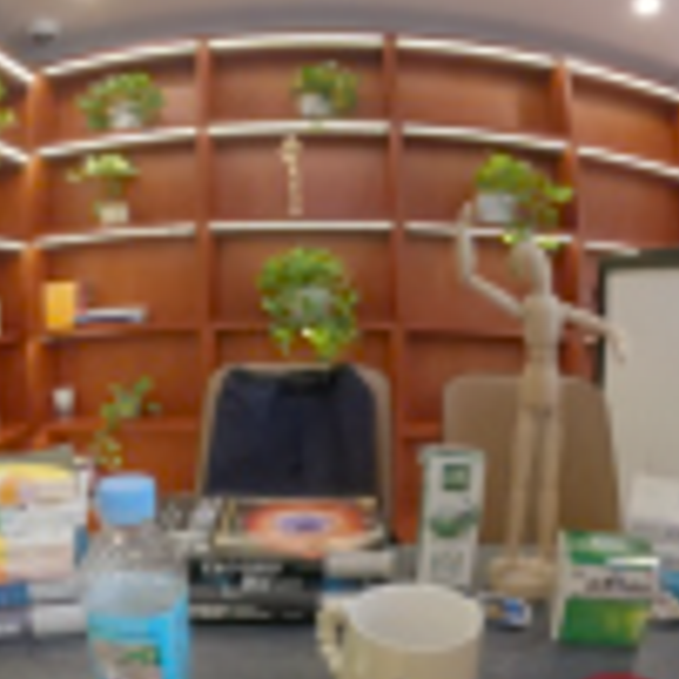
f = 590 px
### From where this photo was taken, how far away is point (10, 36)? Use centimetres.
about 214 cm

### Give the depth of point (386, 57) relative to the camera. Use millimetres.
about 2375 mm

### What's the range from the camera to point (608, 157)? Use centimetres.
about 239 cm

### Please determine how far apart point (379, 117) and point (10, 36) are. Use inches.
about 68 in

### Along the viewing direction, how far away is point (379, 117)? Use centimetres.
about 249 cm

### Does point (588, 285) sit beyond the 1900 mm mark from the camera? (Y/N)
Y

